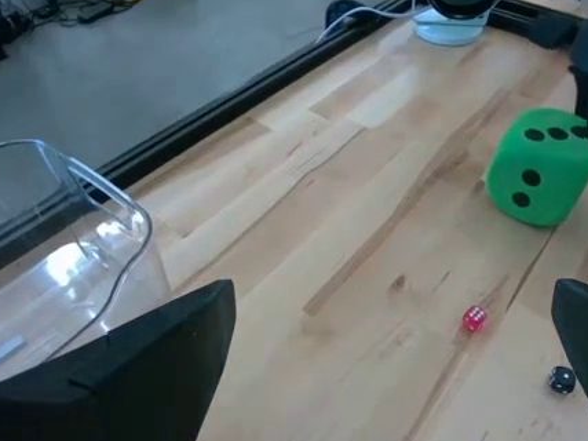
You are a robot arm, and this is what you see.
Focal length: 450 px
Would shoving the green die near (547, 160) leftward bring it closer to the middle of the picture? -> yes
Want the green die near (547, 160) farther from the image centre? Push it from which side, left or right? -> left
